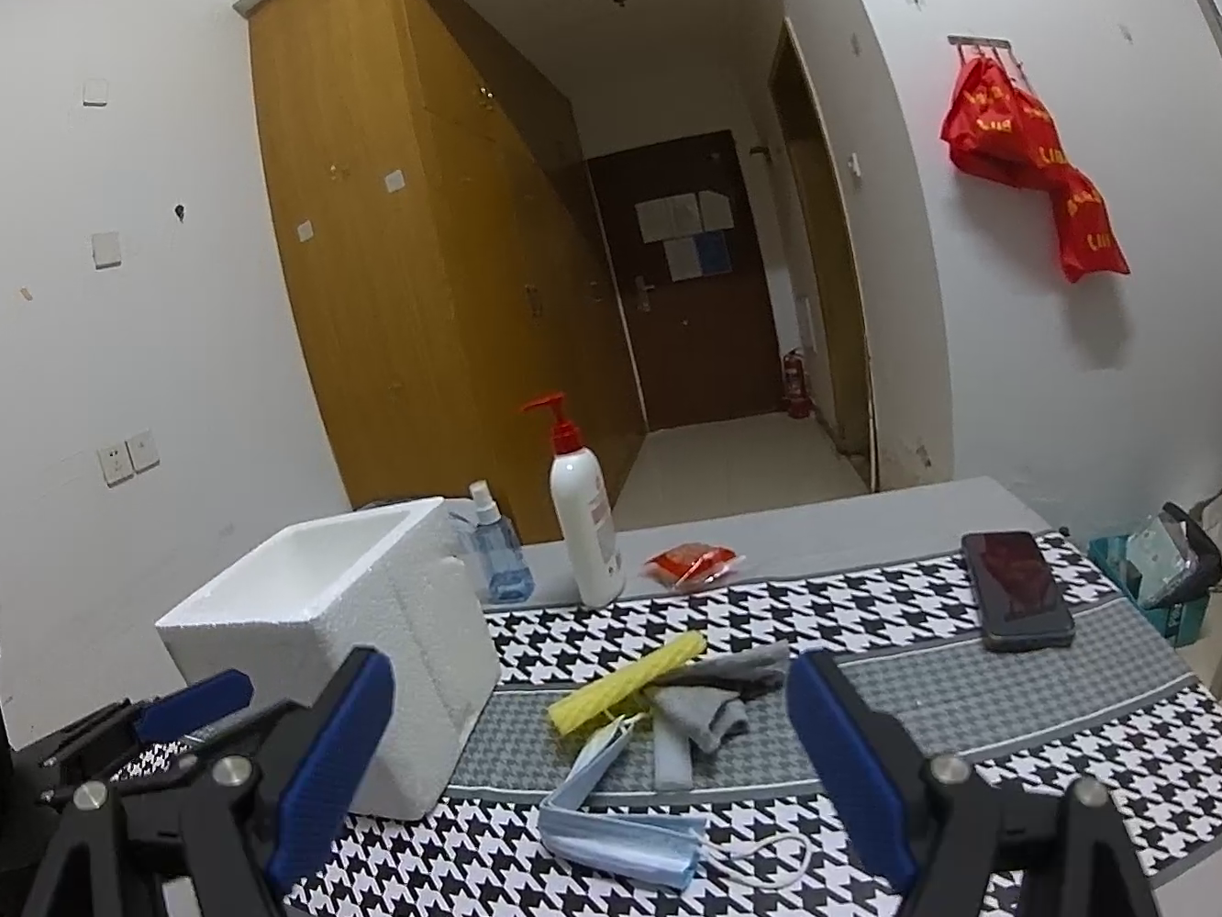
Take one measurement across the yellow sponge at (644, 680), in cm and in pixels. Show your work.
Real size: about 10.7 cm
Opposite edges: (556, 728), (704, 649)
Size in the image = sqrt((704 - 556)^2 + (728 - 649)^2) = 168 px
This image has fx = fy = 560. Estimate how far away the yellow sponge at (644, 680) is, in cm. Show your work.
Distance = focal length * real size / size in the image = 560 * 10.7 / 168 = 35.7 cm
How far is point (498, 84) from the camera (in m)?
1.982
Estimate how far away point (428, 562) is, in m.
0.376
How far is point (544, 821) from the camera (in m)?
0.260
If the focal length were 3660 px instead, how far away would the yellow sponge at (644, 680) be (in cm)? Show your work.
Distance = focal length * real size / size in the image = 3660 * 10.7 / 168 = 233.1 cm
